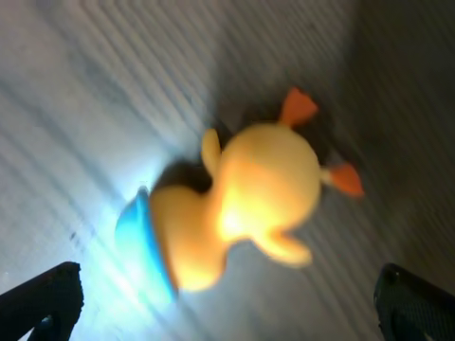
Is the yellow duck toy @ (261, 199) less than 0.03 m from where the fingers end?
no
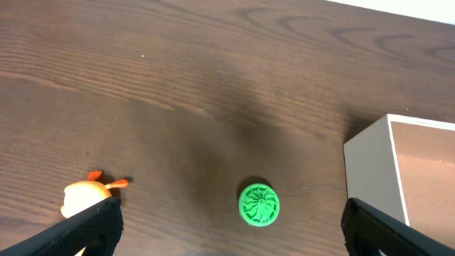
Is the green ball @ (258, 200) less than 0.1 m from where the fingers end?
no
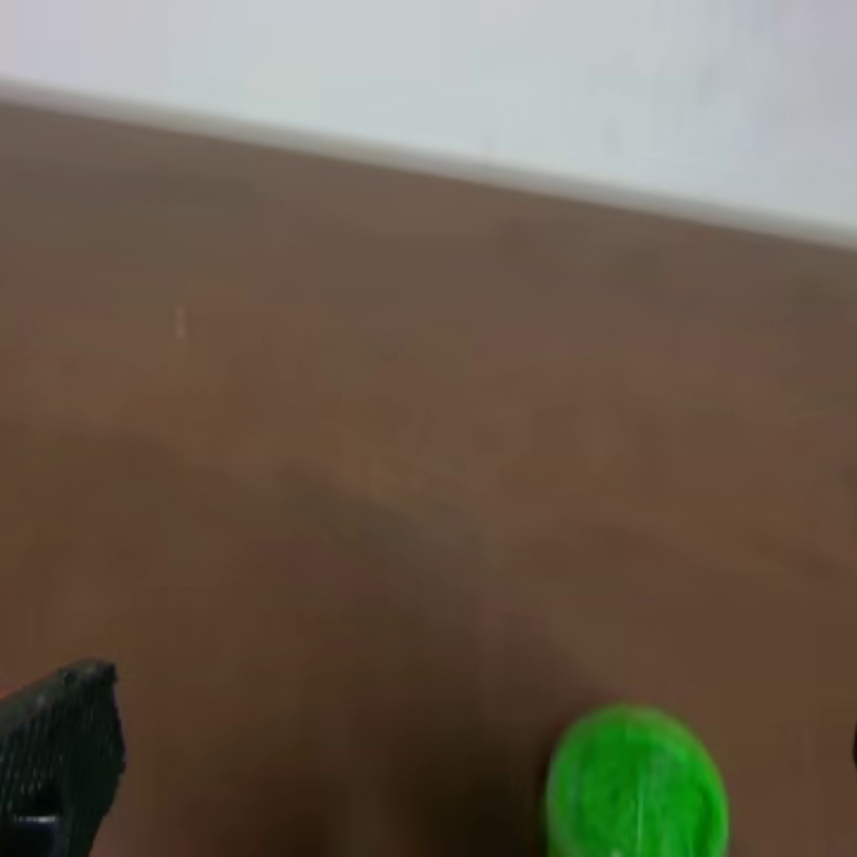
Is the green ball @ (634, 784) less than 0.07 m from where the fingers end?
no
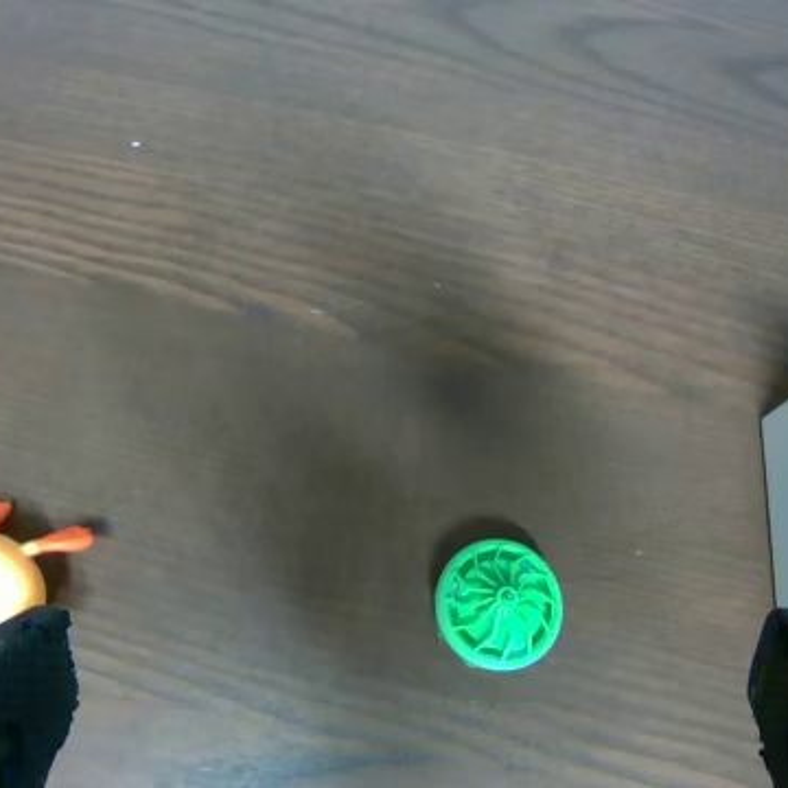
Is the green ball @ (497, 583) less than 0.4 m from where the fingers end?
yes
